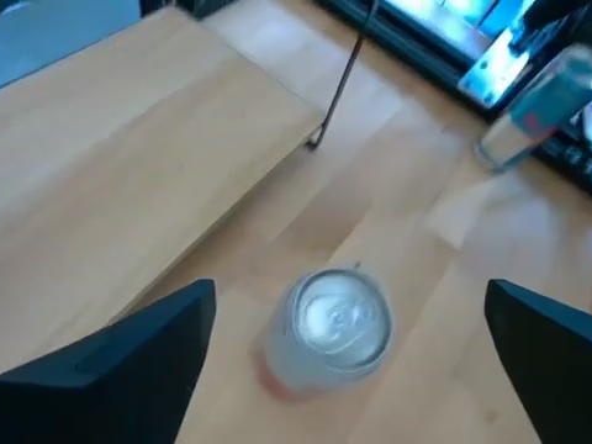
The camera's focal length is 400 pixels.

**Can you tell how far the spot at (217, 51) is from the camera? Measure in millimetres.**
386

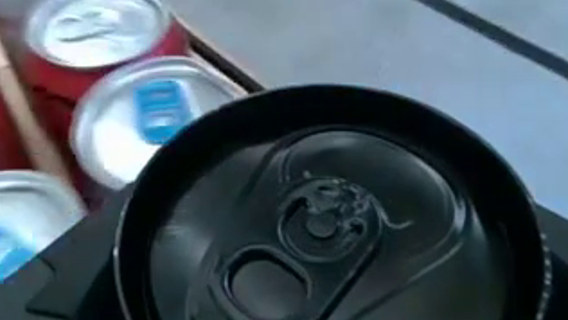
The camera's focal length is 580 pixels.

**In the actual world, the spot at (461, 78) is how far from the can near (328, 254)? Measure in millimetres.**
1673

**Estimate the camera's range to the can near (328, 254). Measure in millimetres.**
81

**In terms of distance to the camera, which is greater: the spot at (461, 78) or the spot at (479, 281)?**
spot at (461, 78)

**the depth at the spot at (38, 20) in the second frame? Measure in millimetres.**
215

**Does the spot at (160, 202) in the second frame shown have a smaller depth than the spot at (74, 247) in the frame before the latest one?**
yes

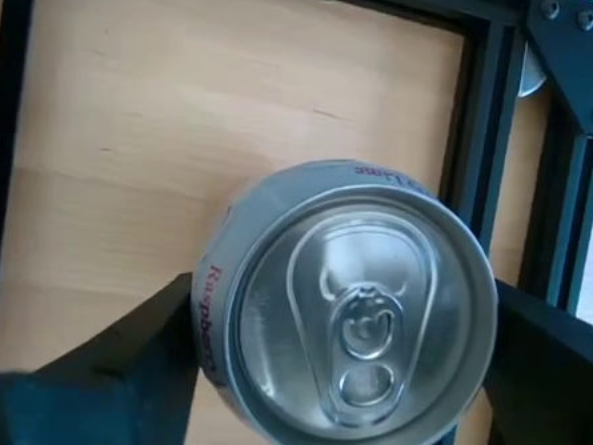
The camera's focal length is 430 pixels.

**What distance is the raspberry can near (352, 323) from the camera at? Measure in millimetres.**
83

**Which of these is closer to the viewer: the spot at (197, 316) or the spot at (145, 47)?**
spot at (197, 316)

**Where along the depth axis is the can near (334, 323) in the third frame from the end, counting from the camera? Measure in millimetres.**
198

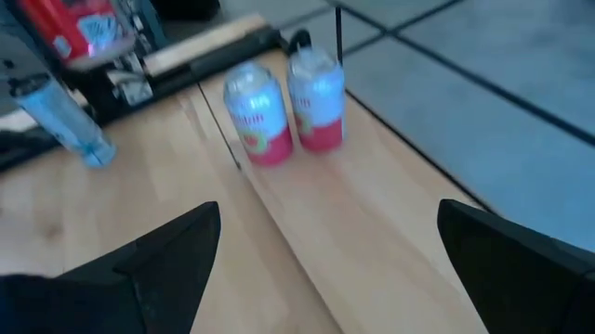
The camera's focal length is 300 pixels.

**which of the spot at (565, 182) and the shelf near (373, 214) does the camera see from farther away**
spot at (565, 182)

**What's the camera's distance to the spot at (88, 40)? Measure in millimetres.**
466

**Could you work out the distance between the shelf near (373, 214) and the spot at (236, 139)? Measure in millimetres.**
270

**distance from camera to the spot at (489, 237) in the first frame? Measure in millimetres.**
405

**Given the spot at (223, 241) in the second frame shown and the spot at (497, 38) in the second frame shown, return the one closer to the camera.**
spot at (223, 241) in the second frame shown

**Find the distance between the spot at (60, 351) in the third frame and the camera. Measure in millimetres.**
186

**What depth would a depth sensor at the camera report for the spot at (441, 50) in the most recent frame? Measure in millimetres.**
1982

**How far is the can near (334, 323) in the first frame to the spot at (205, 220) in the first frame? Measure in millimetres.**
143

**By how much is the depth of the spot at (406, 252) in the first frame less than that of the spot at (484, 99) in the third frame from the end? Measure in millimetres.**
1238

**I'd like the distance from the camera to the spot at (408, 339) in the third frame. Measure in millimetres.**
85

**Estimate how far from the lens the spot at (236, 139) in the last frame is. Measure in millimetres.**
511

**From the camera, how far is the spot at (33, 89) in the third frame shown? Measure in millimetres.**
176

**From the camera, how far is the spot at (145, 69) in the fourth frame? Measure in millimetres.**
679

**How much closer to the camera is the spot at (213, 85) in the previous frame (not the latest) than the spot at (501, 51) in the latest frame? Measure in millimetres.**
1688

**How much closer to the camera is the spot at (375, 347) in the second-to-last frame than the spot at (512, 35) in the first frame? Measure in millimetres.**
477

